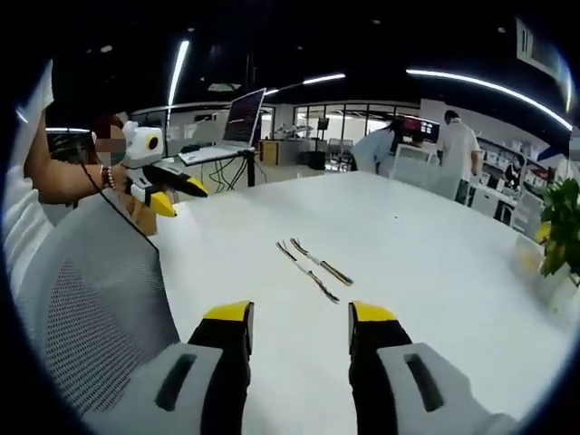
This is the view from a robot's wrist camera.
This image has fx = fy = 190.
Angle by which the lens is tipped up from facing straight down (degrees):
65
